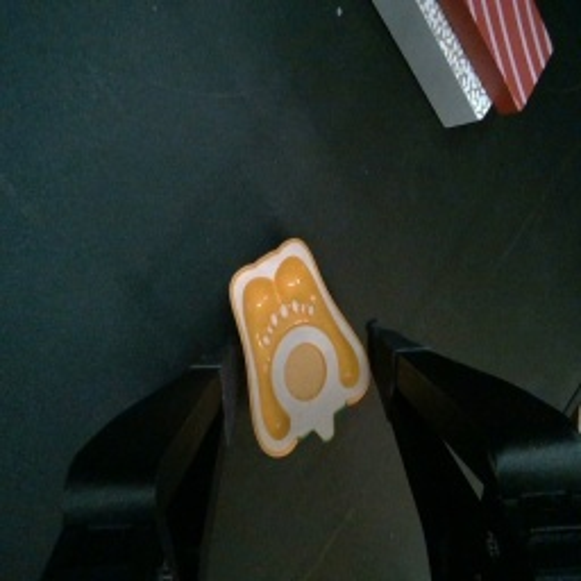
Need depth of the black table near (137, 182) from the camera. about 12.5 cm
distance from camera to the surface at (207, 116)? about 12.9 cm
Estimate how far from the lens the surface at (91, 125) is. about 11.8 cm
